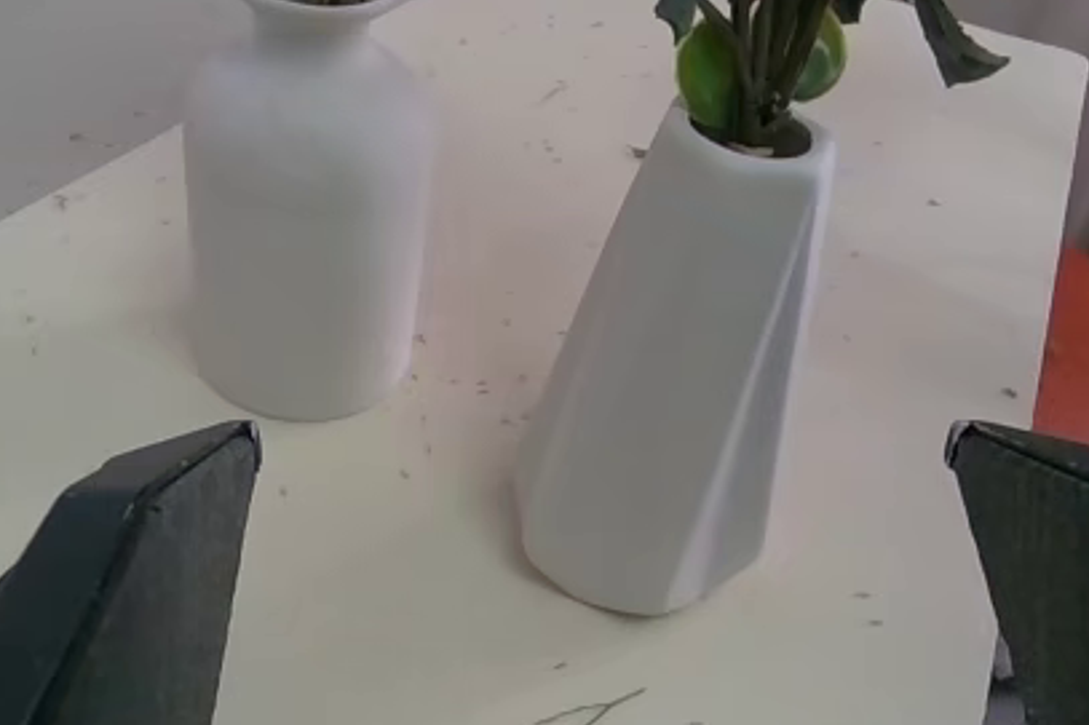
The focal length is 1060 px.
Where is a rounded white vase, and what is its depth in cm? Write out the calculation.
Location: (303, 116)
Edges: (188, 184), (426, 184)
Size in pixels = 426 - 188 = 238 px
Physical size ~ 7.0 cm
Distance from the camera = focal length * physical size / size in pixels = 1060 * 7.0 / 238 = 31.2 cm
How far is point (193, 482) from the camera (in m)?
0.084
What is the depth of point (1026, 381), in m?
0.435
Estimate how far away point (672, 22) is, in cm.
22.6
